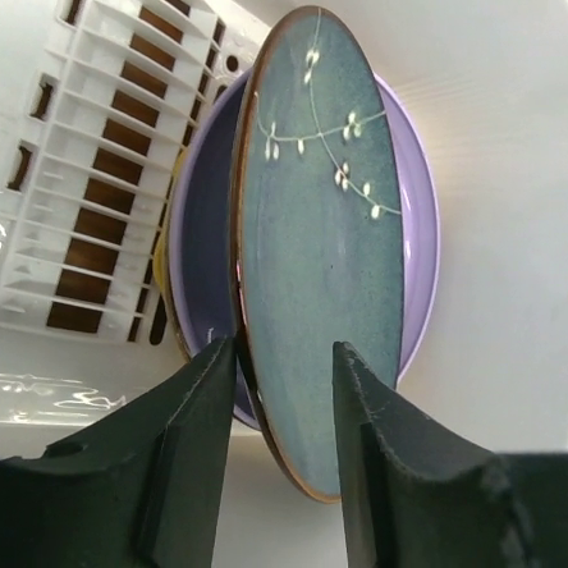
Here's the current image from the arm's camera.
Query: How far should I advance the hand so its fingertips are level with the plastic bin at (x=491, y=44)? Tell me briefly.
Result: The axial distance from the jaws to the plastic bin at (x=491, y=44) is 17.9 centimeters.
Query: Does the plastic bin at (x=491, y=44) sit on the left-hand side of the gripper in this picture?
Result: No
